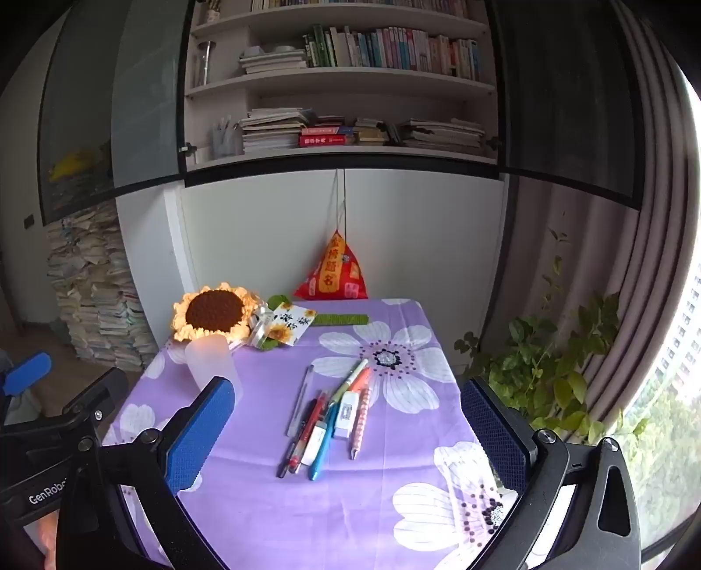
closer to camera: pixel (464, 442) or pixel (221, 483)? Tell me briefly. Going with pixel (221, 483).
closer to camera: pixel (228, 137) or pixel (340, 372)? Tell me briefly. Going with pixel (340, 372).
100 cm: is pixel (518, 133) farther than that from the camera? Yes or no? no
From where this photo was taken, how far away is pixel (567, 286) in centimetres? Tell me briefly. Its depth is about 56.8 cm.
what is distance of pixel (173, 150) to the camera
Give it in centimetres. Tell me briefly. It's about 61.4 cm away.
